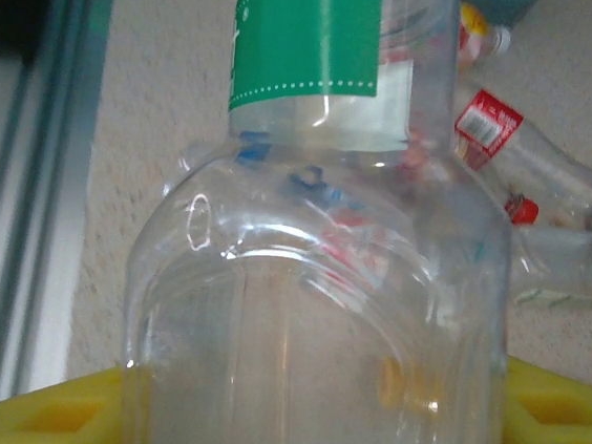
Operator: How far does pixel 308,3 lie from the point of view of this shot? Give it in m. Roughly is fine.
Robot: 0.07m, roughly.
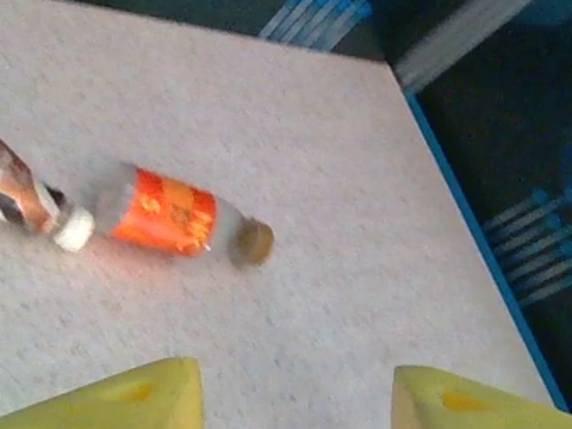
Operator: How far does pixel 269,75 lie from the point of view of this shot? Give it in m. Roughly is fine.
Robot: 0.77m, roughly.
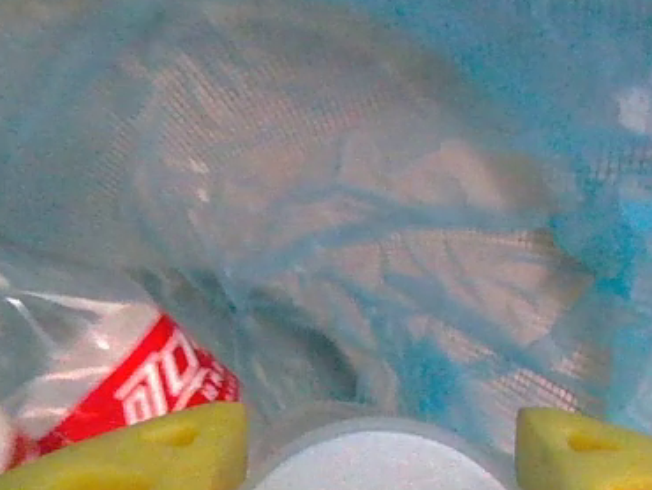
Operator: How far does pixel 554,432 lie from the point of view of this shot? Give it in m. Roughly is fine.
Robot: 0.08m, roughly.
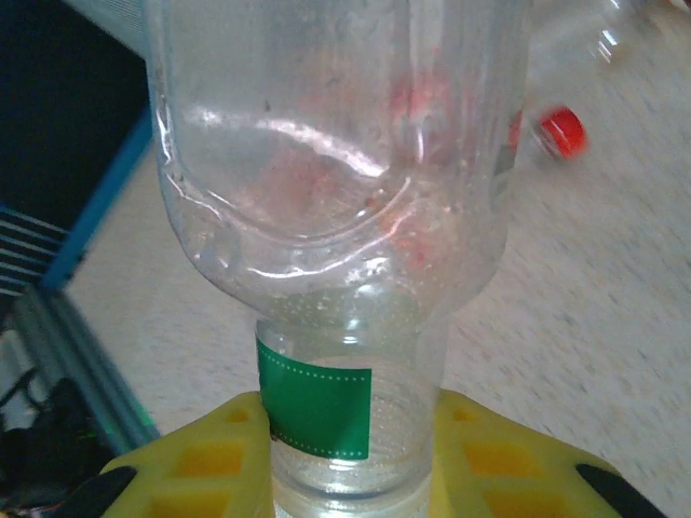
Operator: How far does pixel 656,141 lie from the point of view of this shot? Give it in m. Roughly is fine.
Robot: 0.25m, roughly.
